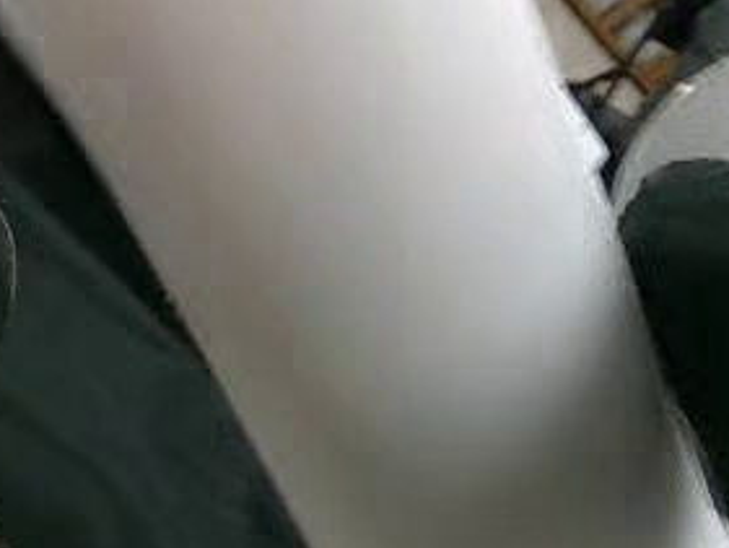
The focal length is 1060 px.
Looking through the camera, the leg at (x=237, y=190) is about 7.5 cm away.
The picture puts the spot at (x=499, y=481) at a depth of 8.5 cm.
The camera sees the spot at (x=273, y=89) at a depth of 7.1 cm.
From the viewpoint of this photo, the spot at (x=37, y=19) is 7.4 cm away.
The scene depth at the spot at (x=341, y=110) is 7.2 cm.
